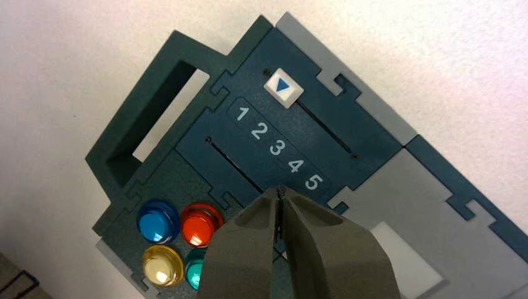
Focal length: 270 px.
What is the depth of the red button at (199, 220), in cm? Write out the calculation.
True size ≈ 2.8 cm
Edge pixels: (185, 240), (211, 205)
Size in the image = √((211 - 185)² + (240 - 205)²) = 44 px
Depth = focal length · true size / size in the image = 270 · 2.8 / 44 = 17.2 cm
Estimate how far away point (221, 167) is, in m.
0.170
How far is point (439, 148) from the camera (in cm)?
22.0
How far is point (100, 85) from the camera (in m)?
0.279
